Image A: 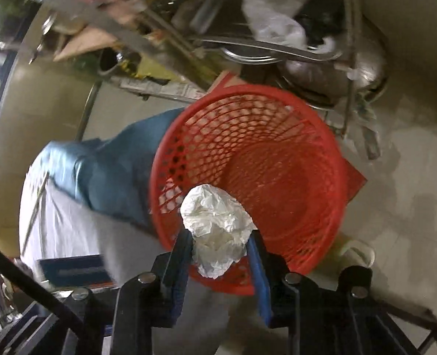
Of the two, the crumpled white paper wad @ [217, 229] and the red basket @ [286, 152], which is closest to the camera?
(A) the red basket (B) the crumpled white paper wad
B
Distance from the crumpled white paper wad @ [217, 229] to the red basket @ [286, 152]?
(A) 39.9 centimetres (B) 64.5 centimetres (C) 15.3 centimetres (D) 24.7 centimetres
D
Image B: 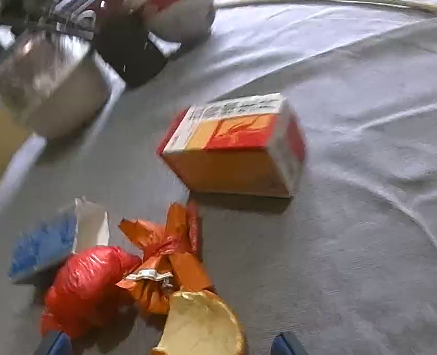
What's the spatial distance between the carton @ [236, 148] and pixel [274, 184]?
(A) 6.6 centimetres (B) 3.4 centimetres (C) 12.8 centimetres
B
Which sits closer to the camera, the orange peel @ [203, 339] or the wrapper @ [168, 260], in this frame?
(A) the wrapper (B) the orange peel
B
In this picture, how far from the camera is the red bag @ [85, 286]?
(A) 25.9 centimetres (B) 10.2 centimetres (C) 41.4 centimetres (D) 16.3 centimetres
D
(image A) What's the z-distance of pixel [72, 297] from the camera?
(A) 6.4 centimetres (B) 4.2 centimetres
A
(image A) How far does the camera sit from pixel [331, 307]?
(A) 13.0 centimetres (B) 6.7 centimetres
B
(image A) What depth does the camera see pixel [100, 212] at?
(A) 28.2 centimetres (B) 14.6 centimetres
A
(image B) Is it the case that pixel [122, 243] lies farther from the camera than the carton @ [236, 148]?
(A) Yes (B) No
A
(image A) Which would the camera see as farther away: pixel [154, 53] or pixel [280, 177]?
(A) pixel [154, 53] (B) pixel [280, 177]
A
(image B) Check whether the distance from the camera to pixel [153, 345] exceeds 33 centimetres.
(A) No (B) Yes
A
